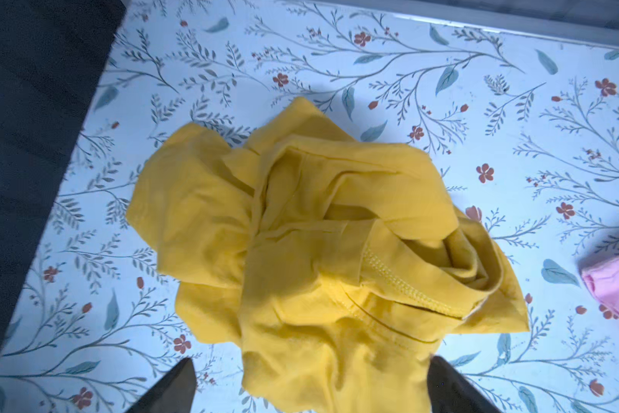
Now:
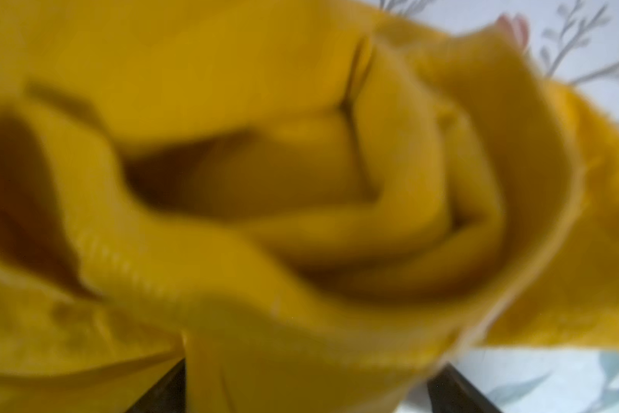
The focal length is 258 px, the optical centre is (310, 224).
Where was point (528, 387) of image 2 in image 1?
[472, 357]
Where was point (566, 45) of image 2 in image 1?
[492, 224]
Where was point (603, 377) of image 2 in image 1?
[498, 353]
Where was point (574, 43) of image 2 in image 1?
[495, 225]
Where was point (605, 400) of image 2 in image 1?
[498, 363]
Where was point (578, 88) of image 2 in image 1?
[495, 241]
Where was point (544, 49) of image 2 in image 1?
[485, 223]
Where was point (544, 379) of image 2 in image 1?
[478, 353]
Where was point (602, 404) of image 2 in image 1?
[497, 365]
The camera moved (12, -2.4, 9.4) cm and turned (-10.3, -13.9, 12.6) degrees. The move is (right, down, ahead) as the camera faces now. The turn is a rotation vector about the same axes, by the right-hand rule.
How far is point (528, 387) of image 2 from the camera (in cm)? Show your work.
Match in image 1: (472, 357)
Lens distortion: small, but non-square pixels can throw off triangulation
Depth by eye ≈ 8.9 cm
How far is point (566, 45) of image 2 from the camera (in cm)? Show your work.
Match in image 1: (492, 224)
Lens distortion: small, but non-square pixels can throw off triangulation
Depth by eye ≈ 8.3 cm
